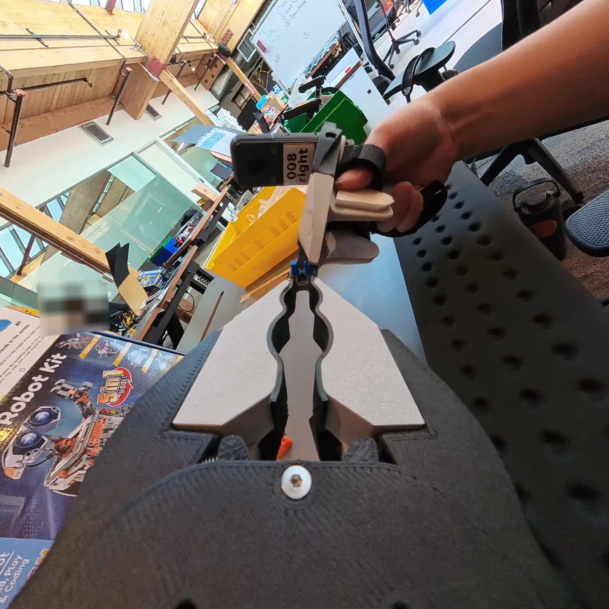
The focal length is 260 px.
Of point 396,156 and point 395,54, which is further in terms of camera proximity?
point 395,54

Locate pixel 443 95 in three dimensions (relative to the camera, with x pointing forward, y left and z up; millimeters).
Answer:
(210, -115, 172)

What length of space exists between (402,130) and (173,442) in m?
0.241

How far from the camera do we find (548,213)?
0.747m

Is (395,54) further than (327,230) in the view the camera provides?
Yes

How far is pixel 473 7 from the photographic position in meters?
2.835

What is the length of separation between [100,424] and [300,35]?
397.8cm

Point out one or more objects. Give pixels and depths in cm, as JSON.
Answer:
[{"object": "dark perforated panel", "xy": [494, 313], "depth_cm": 17.4}, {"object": "green bin", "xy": [332, 112], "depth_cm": 61.1}, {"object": "blue toy kit box", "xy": [49, 428], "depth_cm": 32.8}, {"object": "grey table", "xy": [372, 290], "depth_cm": 30.5}]

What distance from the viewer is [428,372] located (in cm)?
7.8

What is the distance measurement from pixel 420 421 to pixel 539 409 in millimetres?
116

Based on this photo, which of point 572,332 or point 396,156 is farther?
point 396,156

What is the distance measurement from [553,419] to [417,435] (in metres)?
0.118

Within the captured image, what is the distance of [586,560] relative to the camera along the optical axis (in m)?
0.099

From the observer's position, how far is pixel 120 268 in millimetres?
1735

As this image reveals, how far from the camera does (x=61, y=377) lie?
0.369 meters

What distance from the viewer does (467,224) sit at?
0.233 metres

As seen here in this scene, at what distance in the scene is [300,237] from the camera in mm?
154

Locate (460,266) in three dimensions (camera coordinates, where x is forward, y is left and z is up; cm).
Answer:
(21.3, -13.0, 3.2)
